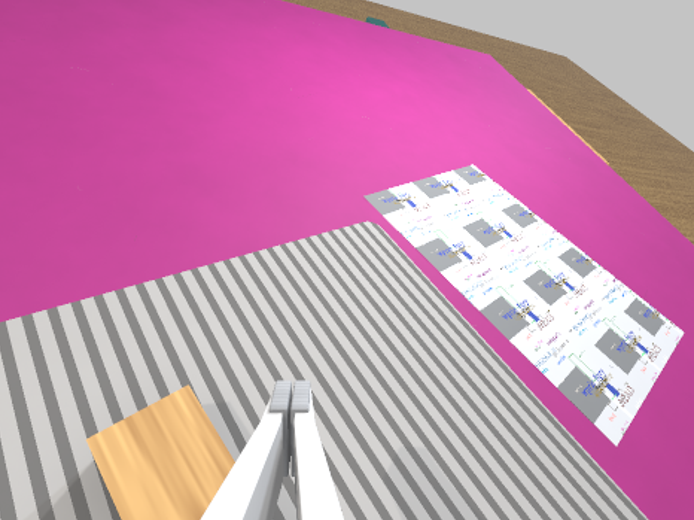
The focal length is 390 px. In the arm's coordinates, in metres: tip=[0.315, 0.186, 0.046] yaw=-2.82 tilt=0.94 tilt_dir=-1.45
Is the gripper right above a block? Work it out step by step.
Block: at (166, 473)
Where the gripper would land, going straight down: (256, 478)
Offset right in the picture: about -0.043 m
Offset up in the picture: about -0.007 m
Picture right, in the arm's axes = (cos(yaw), sin(yaw)) = (cos(-2.82), sin(-2.82)) = (-0.949, -0.316)
Picture up, in the arm's axes = (-sin(yaw), cos(yaw)) = (0.316, -0.949)
Move = offset right * picture right + offset up * picture up = -0.043 * (-0.949, -0.316) + (-0.007) * (0.316, -0.949) = (0.039, 0.020) m
Target = tip + move = (0.315, 0.186) + (0.039, 0.020) = (0.354, 0.206) m
Distance to move = sqrt(0.039^2 + 0.020^2) = 0.044 m
Lined up (within 0.02 m)? 0.044 >= 0.02, so no
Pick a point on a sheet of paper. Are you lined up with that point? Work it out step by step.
Sheet of paper: at (538, 291)
Where the gripper would land, going straight down: (256, 478)
Offset right in the picture: about 0.258 m
Offset up in the picture: about 0.184 m
Picture right, in the arm's axes = (cos(yaw), sin(yaw)) = (cos(-2.82), sin(-2.82)) = (-0.949, -0.316)
Picture up, in the arm's axes = (-sin(yaw), cos(yaw)) = (0.316, -0.949)
Move = offset right * picture right + offset up * picture up = 0.258 * (-0.949, -0.316) + 0.184 * (0.316, -0.949) = (-0.187, -0.256) m
Target = tip + move = (0.315, 0.186) + (-0.187, -0.256) = (0.128, -0.070) m
Distance to move = sqrt((-0.187)^2 + (-0.256)^2) = 0.317 m
Lined up (within 0.02 m)? 0.317 >= 0.02, so no
